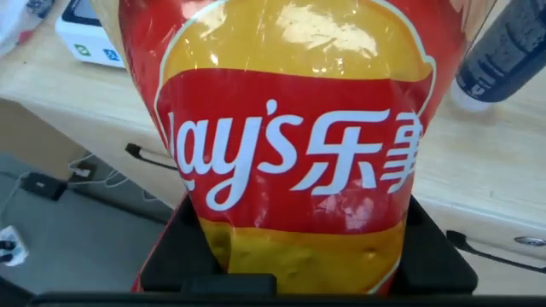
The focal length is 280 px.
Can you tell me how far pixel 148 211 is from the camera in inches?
54.46

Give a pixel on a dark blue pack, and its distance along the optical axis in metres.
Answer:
(503, 51), 0.252 metres

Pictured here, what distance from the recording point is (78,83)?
1.289 feet

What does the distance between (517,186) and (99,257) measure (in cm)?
155.8

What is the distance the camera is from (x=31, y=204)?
1479 millimetres

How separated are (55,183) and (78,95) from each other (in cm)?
140.7

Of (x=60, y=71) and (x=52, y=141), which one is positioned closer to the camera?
(x=60, y=71)

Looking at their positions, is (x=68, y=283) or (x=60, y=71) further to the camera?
(x=68, y=283)

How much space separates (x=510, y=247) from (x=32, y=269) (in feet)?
5.95

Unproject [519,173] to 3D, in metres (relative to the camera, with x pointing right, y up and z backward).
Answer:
(0.263, -0.017, -0.295)

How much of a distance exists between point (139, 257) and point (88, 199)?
43.9cm

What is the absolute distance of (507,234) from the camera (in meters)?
0.30

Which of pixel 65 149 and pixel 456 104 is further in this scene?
pixel 65 149

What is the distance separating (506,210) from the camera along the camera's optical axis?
28.3 cm

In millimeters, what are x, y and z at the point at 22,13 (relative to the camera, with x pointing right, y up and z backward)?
(-376, 220, -425)

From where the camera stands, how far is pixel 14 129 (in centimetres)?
113.1

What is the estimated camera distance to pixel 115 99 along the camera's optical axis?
0.38m

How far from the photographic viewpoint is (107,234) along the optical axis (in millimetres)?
1365
